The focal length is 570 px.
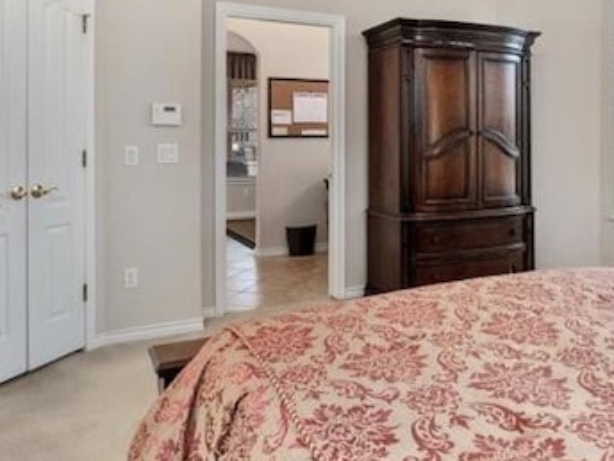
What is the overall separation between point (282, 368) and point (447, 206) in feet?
9.19

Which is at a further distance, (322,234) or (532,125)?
(322,234)

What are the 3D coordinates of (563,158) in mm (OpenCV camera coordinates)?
(2118, -593, 4449)

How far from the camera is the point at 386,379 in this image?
4.06 feet

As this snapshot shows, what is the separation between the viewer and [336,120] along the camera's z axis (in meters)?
4.18

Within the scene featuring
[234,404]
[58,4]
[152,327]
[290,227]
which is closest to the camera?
[234,404]

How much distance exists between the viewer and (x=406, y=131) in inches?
149

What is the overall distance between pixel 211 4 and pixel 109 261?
5.87ft

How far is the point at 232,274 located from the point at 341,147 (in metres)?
1.89

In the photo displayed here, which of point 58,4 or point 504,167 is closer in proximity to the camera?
point 58,4

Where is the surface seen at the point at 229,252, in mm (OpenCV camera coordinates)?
(-834, 221, 6567)

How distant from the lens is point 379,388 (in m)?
1.20

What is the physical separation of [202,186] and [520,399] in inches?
121

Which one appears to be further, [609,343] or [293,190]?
[293,190]

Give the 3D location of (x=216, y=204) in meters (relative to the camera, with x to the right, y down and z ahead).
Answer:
(-0.59, -0.19, 3.96)

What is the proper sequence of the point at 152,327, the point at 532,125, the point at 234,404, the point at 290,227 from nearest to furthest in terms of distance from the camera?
1. the point at 234,404
2. the point at 152,327
3. the point at 532,125
4. the point at 290,227

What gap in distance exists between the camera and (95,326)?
11.8 ft

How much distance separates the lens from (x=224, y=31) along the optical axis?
384cm

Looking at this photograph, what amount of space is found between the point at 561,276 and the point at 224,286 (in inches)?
100

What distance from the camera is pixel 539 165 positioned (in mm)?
4505

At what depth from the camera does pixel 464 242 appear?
156 inches

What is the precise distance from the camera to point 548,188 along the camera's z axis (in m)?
4.51

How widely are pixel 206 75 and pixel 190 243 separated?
111 centimetres
